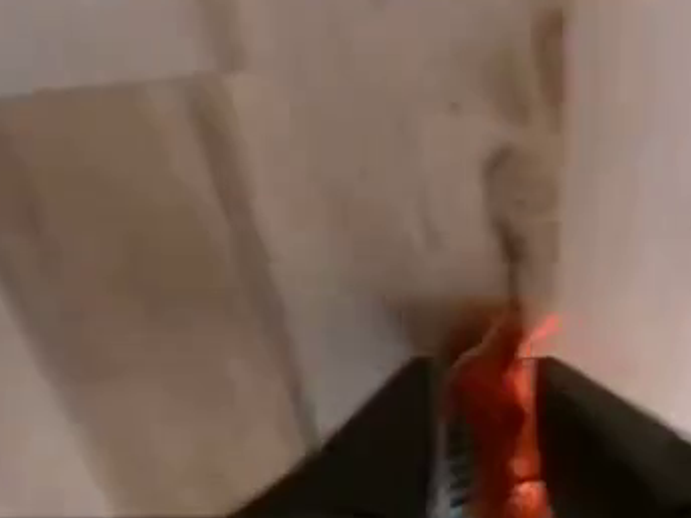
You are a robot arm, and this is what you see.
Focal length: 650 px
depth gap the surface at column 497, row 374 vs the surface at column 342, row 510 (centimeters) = 4.5
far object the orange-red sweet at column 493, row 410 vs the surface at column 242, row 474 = surface at column 242, row 474
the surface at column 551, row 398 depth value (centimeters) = 8.9
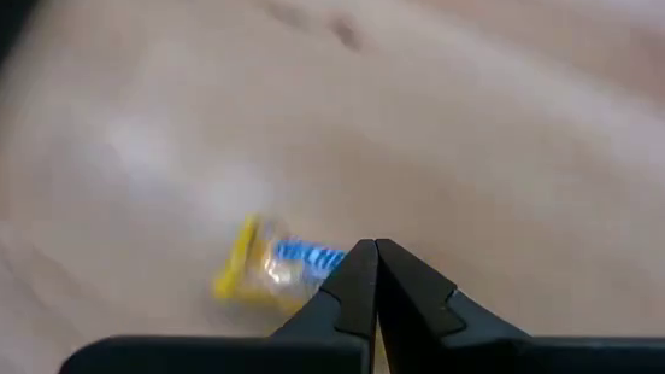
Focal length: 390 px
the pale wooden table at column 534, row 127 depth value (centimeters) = 11.6
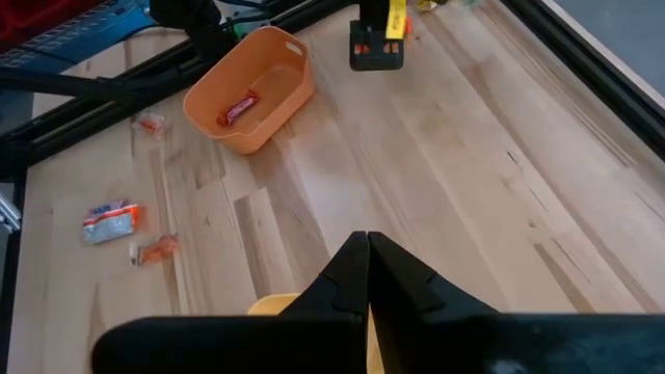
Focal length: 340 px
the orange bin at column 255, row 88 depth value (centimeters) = 46.0
